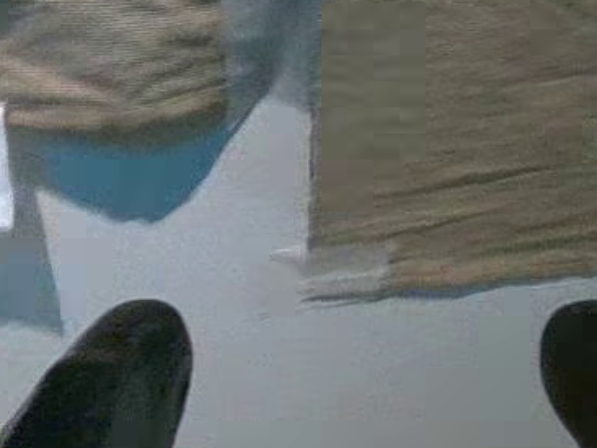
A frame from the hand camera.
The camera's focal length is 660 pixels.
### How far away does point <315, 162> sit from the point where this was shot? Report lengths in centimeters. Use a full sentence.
In this image, the depth of point <315, 162> is roughly 32.7 centimetres.

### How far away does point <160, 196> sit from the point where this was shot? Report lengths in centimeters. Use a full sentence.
In this image, the depth of point <160, 196> is roughly 33.4 centimetres.

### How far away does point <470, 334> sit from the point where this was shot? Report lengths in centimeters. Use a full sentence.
In this image, the depth of point <470, 334> is roughly 40.2 centimetres.

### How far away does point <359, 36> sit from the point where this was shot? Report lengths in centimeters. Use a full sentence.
In this image, the depth of point <359, 36> is roughly 28.8 centimetres.

